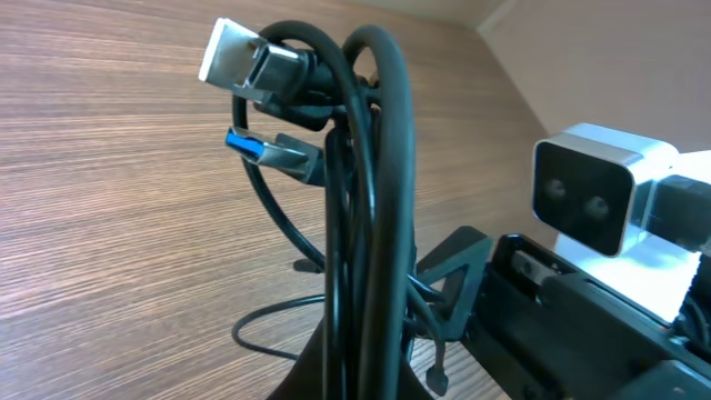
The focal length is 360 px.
Which one is more in the foreground, the surface at (643,25) or the surface at (683,382)? Answer in JSON.
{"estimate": "surface at (683,382)"}
How much more remote from the camera is the surface at (587,347) than the surface at (348,250) (millimeters)? Answer in JSON.
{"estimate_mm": 63}
Is the surface at (151,150) at less than 800mm from the camera? Answer in JSON.
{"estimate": true}
what's the real distance the surface at (683,382) to the surface at (151,150)
Report lengths in millimeters. Answer in JSON.
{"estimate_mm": 363}
Less than 200mm from the camera: is that where the surface at (104,245) is? Answer in JSON.
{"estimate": false}
What's the distance to the surface at (652,173) from the camera position (millimeters)? Answer in JSON.
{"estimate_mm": 117}
Report the point-to-point distance between the surface at (104,245) and the surface at (587,347). Report lengths in millimeters. Answer in JSON.
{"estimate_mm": 305}
